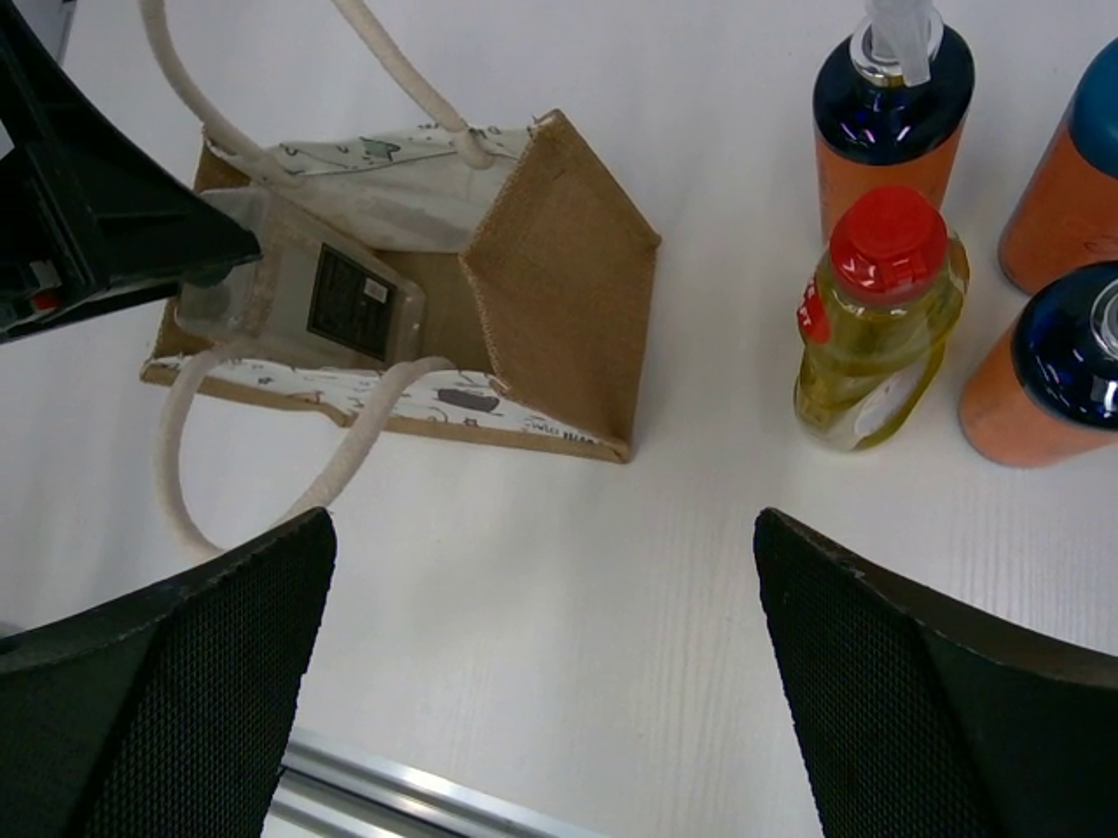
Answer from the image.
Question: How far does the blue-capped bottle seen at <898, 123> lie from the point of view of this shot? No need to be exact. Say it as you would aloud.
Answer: Twenty-four centimetres.

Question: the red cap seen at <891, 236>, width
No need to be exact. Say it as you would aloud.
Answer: Three centimetres.

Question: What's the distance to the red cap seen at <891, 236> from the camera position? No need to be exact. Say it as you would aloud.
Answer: Eighteen centimetres.

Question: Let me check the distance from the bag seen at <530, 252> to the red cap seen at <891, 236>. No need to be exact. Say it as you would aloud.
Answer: Seventeen centimetres.

